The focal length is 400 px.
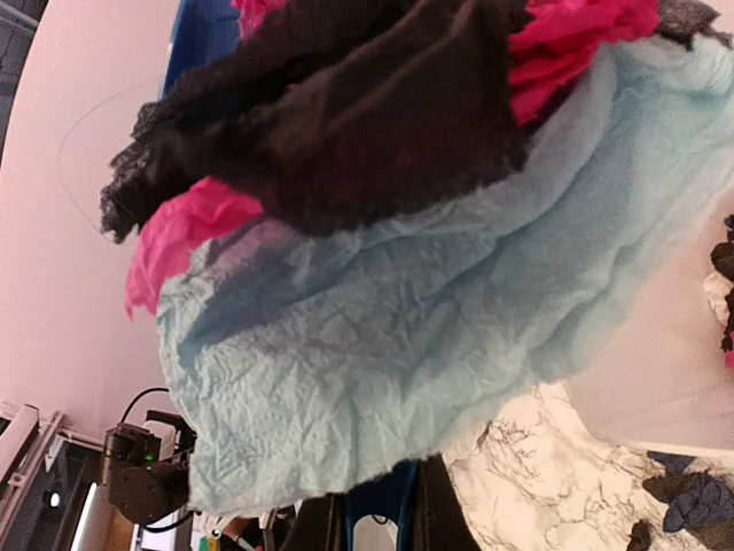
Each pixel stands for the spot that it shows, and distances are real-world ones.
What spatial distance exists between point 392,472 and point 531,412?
0.449 metres

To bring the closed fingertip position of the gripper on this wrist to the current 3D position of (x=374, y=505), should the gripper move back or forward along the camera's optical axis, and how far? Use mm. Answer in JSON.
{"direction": "back", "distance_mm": 25}

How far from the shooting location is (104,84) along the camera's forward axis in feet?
1.919

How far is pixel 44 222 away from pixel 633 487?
1012 mm

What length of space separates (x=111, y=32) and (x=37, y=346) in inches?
26.62

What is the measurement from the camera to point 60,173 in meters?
0.606

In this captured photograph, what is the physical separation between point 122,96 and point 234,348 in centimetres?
75.8

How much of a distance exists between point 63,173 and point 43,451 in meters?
0.591

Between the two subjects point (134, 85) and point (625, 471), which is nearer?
point (625, 471)

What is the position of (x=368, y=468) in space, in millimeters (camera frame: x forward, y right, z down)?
(71, 2, 38)

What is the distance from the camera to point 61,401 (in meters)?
0.715

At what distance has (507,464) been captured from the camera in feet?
1.489

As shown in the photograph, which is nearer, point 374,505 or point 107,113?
point 374,505

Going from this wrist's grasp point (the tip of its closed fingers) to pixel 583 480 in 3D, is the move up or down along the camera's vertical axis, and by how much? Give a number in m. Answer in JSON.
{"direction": "down", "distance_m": 0.173}

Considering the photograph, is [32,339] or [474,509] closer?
[474,509]

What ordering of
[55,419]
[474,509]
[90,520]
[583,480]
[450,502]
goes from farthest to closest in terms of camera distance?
[90,520] > [55,419] > [474,509] > [583,480] > [450,502]

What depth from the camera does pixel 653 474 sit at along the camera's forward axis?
268 millimetres

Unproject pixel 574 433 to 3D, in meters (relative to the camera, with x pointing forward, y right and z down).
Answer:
(0.377, 0.244, 0.181)

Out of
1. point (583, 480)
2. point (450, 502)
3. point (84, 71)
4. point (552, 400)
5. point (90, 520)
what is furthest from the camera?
point (90, 520)

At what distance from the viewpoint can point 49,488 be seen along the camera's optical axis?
11.277ft

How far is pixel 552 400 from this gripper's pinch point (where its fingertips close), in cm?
41.7

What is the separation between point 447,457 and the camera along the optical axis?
570 millimetres

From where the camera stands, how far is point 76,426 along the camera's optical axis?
2.425 ft

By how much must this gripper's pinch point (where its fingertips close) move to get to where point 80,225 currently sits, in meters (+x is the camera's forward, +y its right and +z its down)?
(0.554, -0.549, -0.146)

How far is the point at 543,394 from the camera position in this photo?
44.1 centimetres

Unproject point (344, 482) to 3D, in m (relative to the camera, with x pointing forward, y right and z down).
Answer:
(0.070, -0.003, 0.041)

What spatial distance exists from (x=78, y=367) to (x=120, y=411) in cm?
14.2
